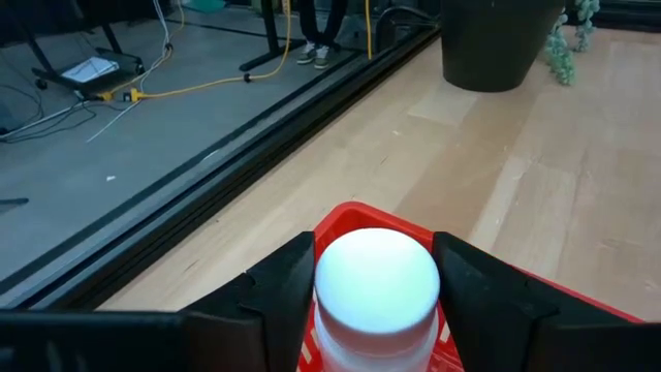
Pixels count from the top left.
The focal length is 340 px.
Question: Under the rule 'ignore the white pill bottle at pixel (377, 281) unless it is the farther of it and the black frame rail at pixel (238, 169) from the lens', is the white pill bottle at pixel (377, 281) ignored?
Answer: Yes

Question: If the black frame rail at pixel (238, 169) slid a bit rightward in the camera's view, would the room between it and the gripper become smaller or larger?
Answer: Smaller

Question: Considering only the black frame rail at pixel (238, 169) and the white pill bottle at pixel (377, 281), is the white pill bottle at pixel (377, 281) in the background or the foreground?
Answer: The foreground

Question: Moving from the black frame rail at pixel (238, 169) to the white pill bottle at pixel (377, 281), does the horizontal pixel coordinate increase?
Answer: Yes

